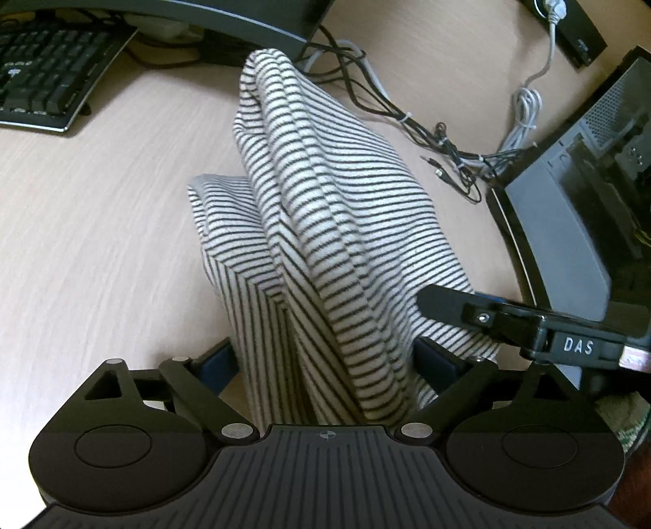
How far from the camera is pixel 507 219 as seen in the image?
0.402 meters

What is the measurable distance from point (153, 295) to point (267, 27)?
0.634 feet

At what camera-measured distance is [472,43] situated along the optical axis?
312 millimetres

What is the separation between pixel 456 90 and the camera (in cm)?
38.1

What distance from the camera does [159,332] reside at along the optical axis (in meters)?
0.145

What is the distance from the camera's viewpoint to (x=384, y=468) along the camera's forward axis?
0.048 metres

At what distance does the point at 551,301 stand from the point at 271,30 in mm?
431

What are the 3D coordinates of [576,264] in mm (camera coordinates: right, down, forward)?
(329, 0, 299)

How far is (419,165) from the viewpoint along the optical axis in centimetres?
38.6

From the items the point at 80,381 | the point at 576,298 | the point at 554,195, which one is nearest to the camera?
the point at 80,381

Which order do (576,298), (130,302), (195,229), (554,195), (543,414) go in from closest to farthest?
(543,414)
(130,302)
(195,229)
(576,298)
(554,195)

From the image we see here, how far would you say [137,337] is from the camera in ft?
0.450

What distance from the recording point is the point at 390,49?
1.122 feet

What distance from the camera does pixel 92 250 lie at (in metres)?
0.144

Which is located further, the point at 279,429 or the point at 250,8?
the point at 250,8

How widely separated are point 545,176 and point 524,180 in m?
0.038

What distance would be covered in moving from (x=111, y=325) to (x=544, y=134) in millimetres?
617

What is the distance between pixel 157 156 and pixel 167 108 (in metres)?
0.069

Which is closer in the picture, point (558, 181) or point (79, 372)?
point (79, 372)

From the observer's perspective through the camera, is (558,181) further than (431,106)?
No

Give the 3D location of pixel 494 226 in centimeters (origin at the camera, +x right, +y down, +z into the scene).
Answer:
(26.0, -5.8, 41.6)

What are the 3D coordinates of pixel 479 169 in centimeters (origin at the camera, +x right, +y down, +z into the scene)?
(26.2, -16.2, 45.6)

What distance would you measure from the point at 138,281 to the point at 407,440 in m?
0.160
